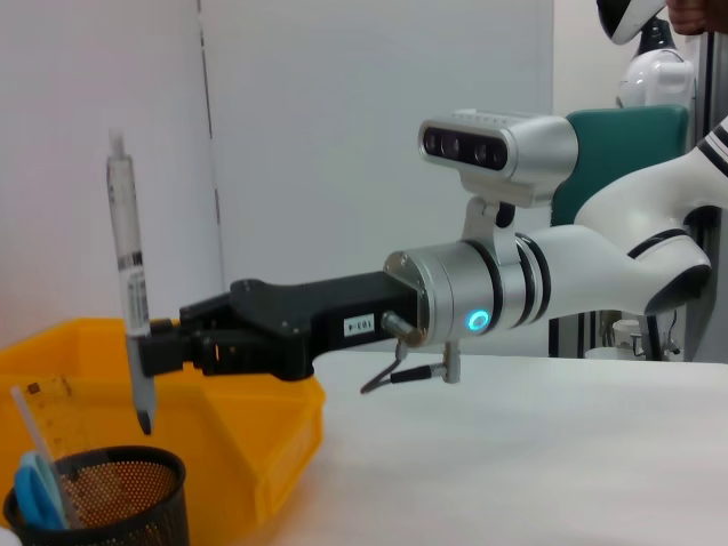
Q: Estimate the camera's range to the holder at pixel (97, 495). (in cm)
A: ~37.0 centimeters
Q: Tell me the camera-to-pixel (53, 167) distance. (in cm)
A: ~56.3 centimeters
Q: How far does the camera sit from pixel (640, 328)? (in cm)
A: ~177.8 centimeters
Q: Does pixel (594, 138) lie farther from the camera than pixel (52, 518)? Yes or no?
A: Yes
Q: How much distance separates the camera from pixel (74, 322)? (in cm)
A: ~57.0 centimeters
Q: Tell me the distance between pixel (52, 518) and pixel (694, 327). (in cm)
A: ~192.2 centimeters
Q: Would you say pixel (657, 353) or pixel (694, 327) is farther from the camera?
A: Pixel (694, 327)
